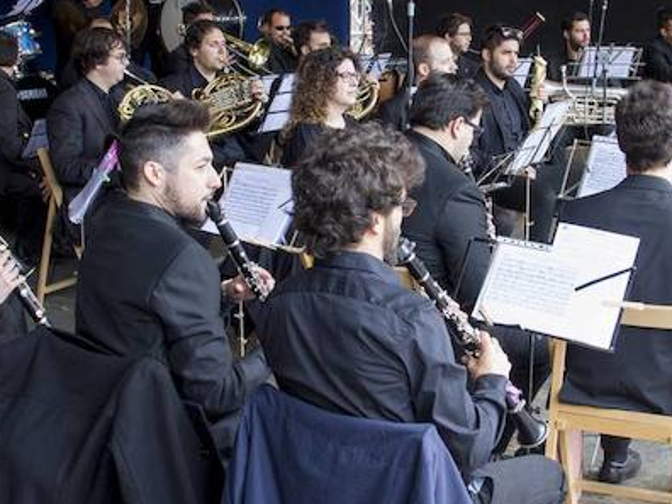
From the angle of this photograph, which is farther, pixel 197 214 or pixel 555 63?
pixel 555 63

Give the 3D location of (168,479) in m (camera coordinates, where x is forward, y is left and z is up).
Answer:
(2.51, 0.34, -0.47)

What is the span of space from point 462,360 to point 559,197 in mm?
3175

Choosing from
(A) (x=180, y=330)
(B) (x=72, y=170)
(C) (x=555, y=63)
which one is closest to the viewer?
(A) (x=180, y=330)

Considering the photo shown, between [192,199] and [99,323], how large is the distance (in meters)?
0.41

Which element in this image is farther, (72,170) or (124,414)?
(72,170)

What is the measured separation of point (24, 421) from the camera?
262 centimetres

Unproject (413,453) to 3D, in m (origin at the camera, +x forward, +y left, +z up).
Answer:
(2.13, -0.14, -0.36)

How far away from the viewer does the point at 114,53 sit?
5614mm

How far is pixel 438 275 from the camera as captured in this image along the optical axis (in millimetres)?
3810

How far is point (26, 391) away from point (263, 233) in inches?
56.2

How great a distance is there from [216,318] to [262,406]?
0.54 metres

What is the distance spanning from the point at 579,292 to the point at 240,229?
1470 millimetres

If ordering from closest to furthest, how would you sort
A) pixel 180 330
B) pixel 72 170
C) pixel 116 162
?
pixel 180 330
pixel 116 162
pixel 72 170

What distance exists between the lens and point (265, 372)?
3.17m

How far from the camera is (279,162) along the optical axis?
5670 millimetres

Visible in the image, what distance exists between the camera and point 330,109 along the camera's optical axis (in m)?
4.83

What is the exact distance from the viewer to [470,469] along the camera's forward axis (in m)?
2.35

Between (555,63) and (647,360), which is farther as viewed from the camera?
(555,63)

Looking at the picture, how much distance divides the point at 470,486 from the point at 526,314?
0.58 metres

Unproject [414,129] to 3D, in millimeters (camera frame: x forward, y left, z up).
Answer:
(4041, -272, 420)

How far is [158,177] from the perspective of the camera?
297 centimetres

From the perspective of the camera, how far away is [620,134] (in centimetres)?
339
